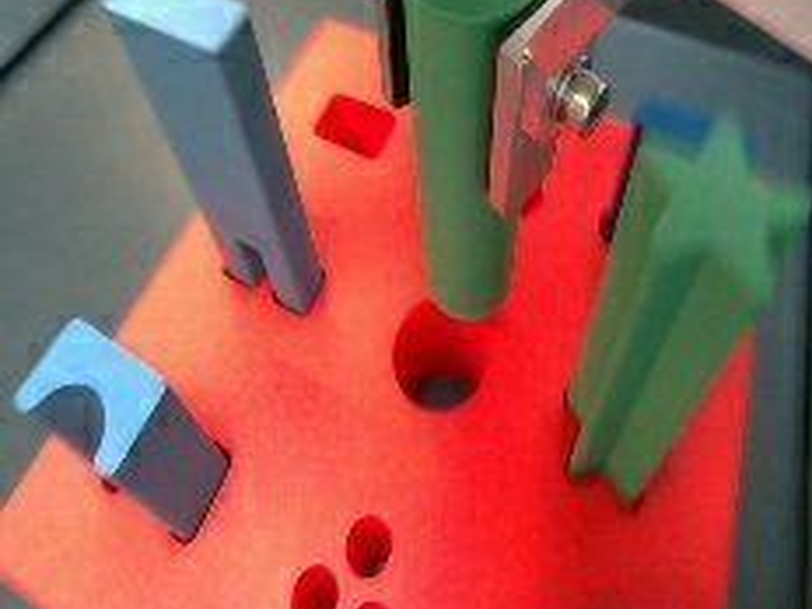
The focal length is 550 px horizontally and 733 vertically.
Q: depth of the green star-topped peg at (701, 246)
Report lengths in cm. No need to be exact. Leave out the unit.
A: 11
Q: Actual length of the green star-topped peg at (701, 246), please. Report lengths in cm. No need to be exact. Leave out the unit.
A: 10
